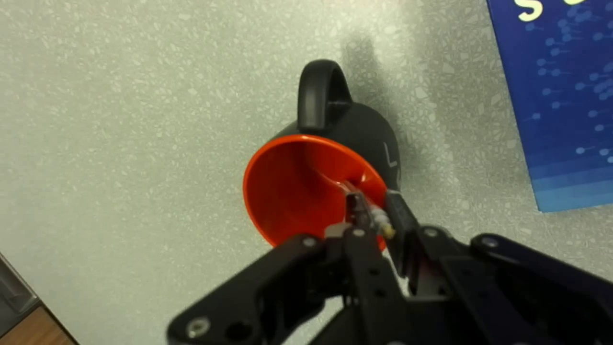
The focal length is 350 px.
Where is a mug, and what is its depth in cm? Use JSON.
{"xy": [294, 188], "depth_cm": 24.4}
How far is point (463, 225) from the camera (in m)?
0.262
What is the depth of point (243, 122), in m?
0.291
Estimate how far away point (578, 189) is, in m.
0.186
